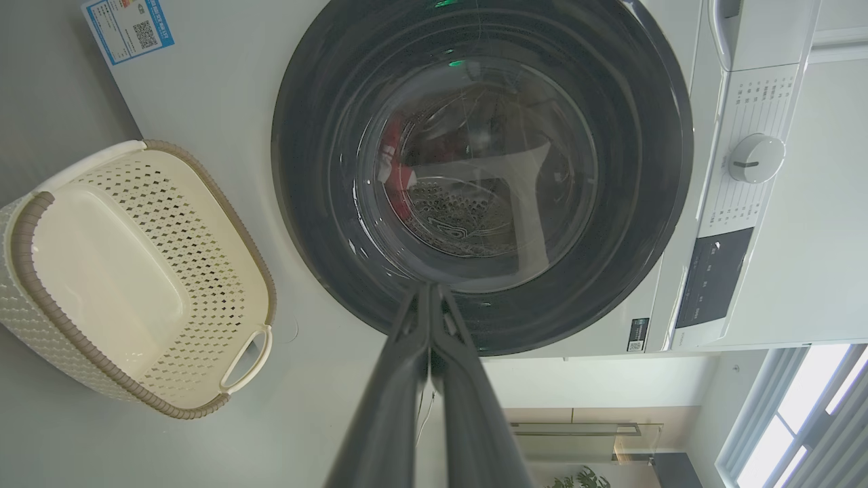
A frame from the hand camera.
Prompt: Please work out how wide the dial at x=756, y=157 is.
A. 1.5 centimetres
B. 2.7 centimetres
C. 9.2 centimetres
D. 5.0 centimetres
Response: D. 5.0 centimetres

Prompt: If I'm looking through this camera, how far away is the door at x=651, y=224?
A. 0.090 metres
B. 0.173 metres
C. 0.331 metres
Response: C. 0.331 metres

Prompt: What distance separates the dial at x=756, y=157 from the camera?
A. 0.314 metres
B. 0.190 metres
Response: A. 0.314 metres

